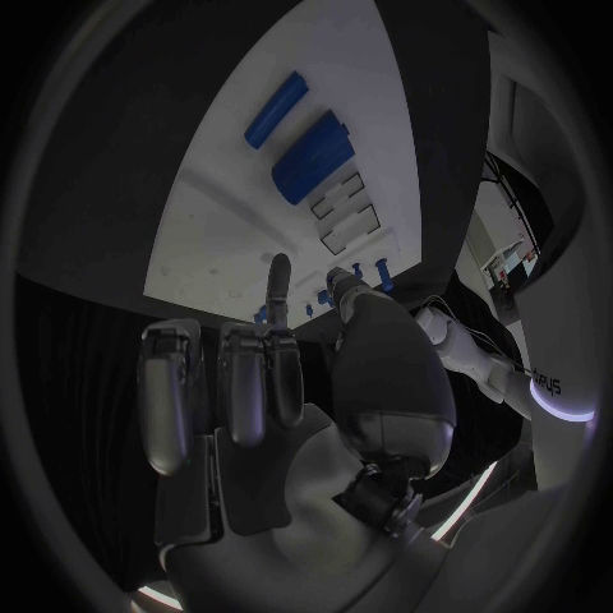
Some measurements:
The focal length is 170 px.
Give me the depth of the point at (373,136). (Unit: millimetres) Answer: 114 millimetres
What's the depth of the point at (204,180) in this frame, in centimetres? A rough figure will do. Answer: 12 centimetres
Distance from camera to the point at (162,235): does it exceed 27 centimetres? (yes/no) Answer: no
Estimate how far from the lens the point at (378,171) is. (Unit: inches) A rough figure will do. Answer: 6 inches
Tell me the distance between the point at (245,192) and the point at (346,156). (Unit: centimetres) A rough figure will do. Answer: 9 centimetres
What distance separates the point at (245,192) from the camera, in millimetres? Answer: 138 millimetres
